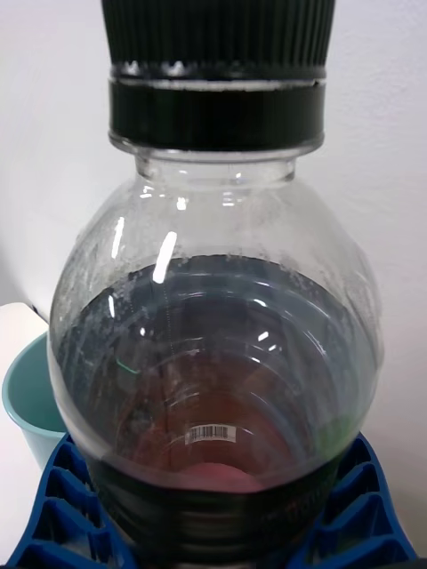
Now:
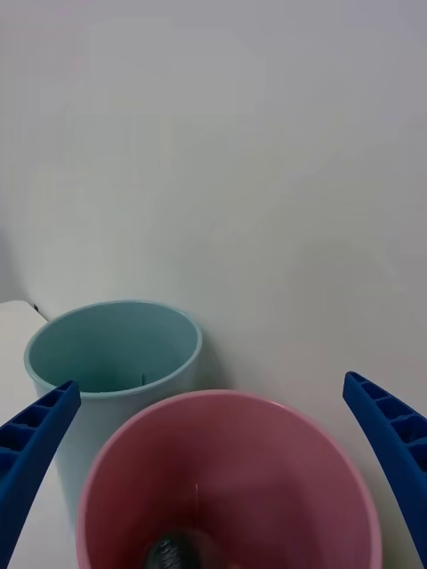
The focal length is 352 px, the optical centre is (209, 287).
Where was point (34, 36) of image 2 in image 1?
out of view
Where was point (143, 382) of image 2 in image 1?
hidden
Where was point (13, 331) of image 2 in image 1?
[13, 335]
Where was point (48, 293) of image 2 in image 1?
[43, 294]
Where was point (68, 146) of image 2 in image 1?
[42, 136]
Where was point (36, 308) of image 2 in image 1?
[34, 308]
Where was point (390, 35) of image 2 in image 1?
out of view
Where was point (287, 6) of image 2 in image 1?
out of view
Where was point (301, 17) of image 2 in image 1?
out of view
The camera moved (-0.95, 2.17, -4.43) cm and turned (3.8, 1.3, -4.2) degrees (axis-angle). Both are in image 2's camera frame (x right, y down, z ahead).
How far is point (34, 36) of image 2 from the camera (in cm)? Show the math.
Match in image 1: out of view, so can't triangulate
Depth by eye ≈ 46.6 cm
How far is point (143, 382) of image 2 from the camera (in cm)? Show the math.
Match in image 1: hidden, so can't triangulate
Depth by eye ≈ 43.1 cm
